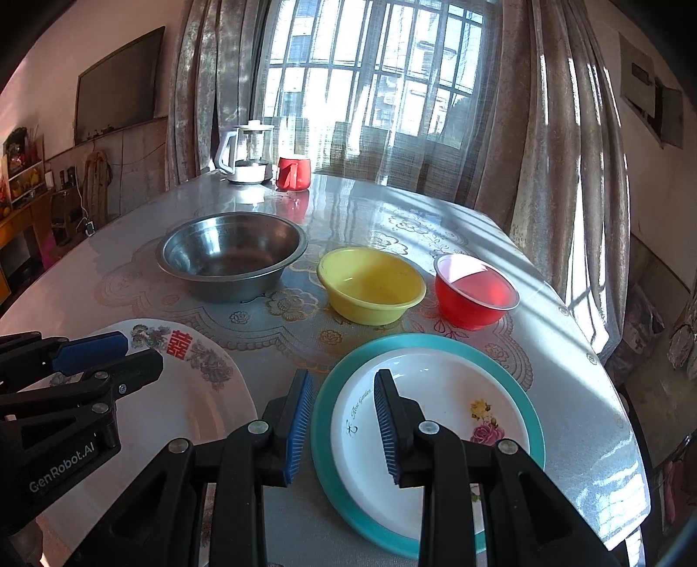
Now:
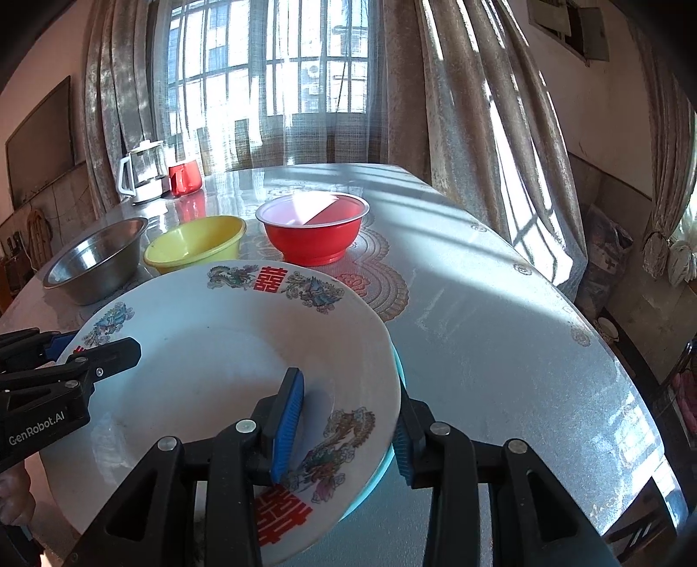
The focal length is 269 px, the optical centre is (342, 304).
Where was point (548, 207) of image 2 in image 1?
[601, 284]
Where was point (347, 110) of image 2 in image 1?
[446, 143]
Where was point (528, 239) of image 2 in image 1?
[577, 309]
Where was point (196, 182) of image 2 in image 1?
[306, 182]
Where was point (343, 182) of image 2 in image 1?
[450, 227]
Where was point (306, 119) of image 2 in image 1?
[406, 141]
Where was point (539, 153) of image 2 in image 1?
[606, 231]
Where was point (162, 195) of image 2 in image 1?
[263, 182]
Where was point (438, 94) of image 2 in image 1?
[538, 158]
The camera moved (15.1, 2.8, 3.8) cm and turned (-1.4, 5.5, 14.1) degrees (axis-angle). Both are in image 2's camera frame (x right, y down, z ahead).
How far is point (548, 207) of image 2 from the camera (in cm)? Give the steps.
In image 1: (601, 284)
Lens distortion: too large to triangulate
Estimated depth ≈ 83.8 cm
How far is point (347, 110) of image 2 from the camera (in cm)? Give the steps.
In image 1: (446, 143)
Lens distortion: too large to triangulate
Estimated depth ≈ 89.6 cm
